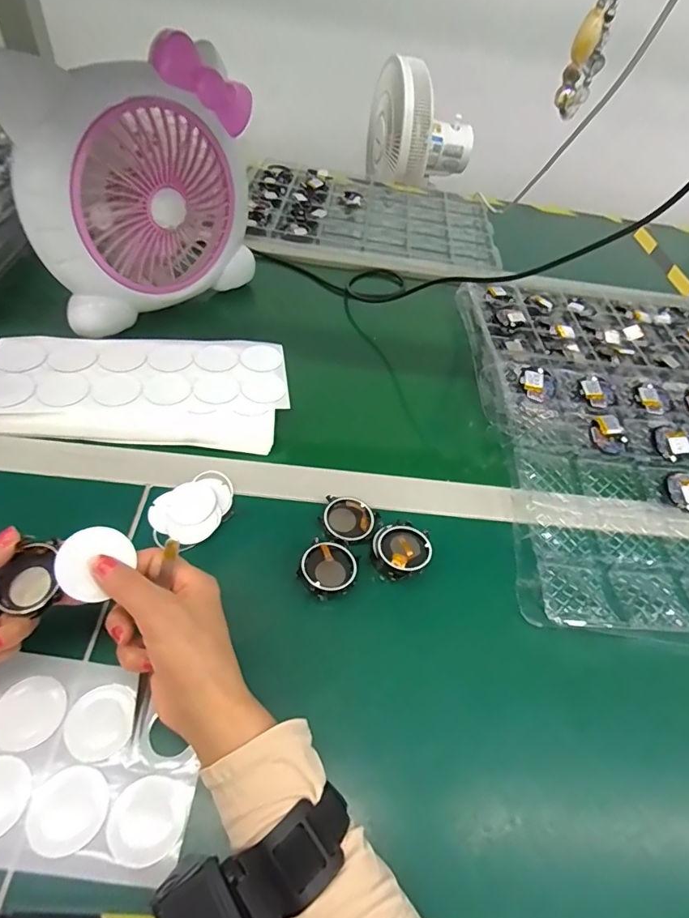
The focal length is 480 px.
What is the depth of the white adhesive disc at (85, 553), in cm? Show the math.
Opposite edges: (53, 566), (136, 565)
Physical size ≈ 5.0 cm
Size in the image = sqrt((136 - 53)^2 + (566 - 565)^2) = 83 px
Depth = focal length * physical size / size in the image = 480 * 5.0 / 83 = 28.9 cm
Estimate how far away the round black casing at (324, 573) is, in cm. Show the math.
Opposite edges: (297, 570), (357, 570)
Physical size ≈ 4.9 cm
Size in the image = 357 - 297 = 60 px
Depth = focal length * physical size / size in the image = 480 * 4.9 / 60 = 39.2 cm
